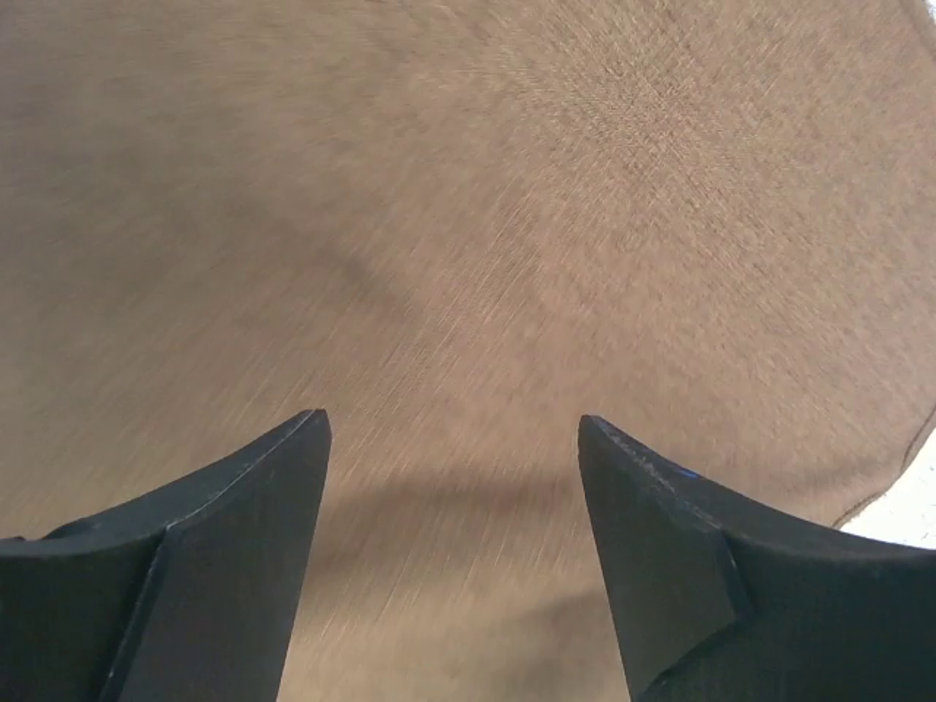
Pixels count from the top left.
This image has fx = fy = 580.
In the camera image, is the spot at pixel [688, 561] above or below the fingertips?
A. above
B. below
B.
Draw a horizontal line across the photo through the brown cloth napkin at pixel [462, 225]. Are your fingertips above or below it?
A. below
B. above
A.
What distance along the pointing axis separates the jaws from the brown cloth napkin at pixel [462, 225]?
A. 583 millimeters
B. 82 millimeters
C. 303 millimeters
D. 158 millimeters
B.
